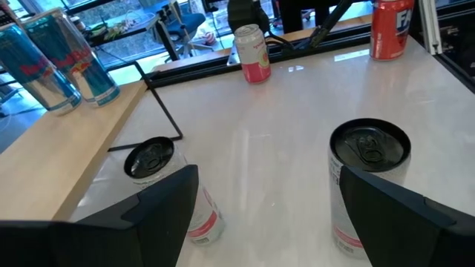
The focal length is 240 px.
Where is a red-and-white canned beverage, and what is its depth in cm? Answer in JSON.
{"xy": [249, 41], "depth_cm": 51.2}
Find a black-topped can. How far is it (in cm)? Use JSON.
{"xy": [369, 143], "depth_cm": 18.3}
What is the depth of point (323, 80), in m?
0.520
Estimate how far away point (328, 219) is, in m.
0.305
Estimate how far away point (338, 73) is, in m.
0.523
